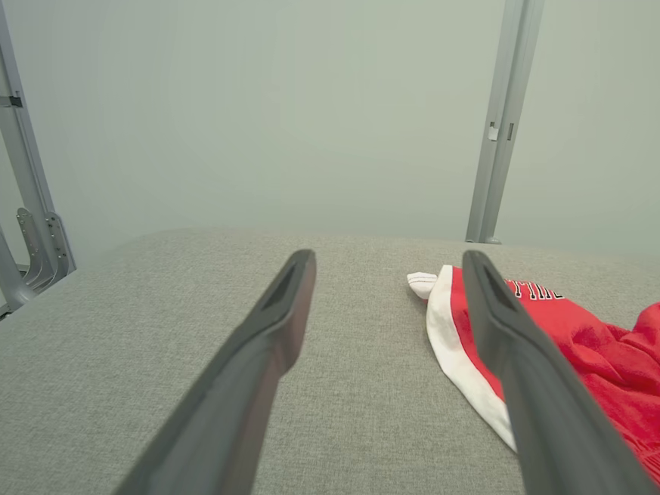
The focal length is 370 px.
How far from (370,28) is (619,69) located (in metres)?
0.493

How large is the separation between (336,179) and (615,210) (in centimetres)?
63.7

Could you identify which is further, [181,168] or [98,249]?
[98,249]

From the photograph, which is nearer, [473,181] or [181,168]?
[473,181]

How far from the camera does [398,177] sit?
79.2cm

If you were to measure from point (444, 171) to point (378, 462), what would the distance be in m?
0.655

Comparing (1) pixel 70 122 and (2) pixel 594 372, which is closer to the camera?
(2) pixel 594 372

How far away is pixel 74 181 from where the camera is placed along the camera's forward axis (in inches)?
36.18

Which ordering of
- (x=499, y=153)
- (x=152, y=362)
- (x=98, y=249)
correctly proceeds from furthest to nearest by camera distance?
(x=98, y=249) → (x=499, y=153) → (x=152, y=362)

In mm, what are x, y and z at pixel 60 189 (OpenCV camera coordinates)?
(-631, -138, 934)

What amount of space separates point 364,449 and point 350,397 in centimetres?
3.9

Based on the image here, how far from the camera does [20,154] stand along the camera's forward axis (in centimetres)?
88.4

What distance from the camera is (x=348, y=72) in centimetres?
71.7

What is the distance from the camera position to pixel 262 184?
849 mm

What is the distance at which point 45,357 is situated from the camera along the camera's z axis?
323mm

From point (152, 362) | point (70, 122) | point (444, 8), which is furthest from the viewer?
point (70, 122)

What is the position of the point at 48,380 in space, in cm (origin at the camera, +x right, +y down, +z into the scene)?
(-21.1, 10.1, 29.9)

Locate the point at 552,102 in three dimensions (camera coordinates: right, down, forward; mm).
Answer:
(449, -295, 687)

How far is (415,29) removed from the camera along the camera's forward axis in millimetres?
664

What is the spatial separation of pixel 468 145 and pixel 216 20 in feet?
1.802

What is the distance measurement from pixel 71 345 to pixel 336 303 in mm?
229

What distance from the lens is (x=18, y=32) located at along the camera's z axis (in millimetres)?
786

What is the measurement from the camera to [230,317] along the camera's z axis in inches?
13.98
